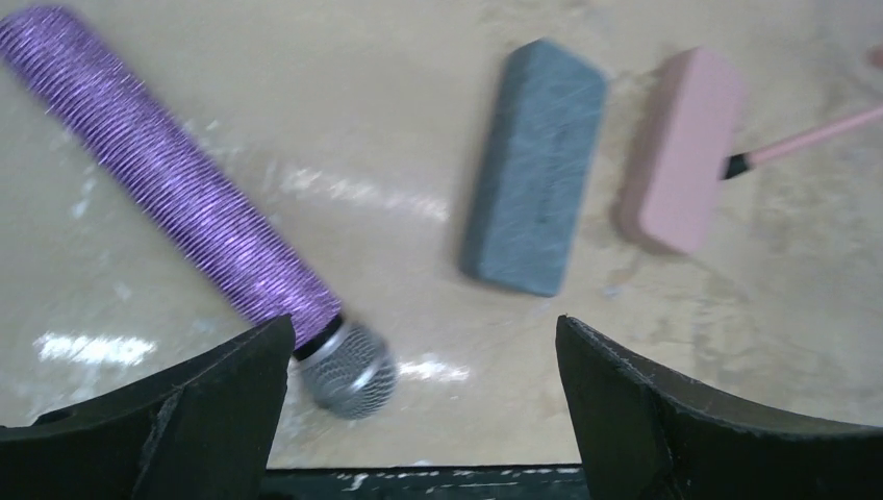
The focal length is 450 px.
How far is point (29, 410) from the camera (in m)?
0.213
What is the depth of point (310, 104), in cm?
26.0
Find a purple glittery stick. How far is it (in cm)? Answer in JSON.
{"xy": [72, 72], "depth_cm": 18.6}
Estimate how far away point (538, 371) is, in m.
0.336
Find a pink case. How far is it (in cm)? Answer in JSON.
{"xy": [676, 171], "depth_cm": 34.5}
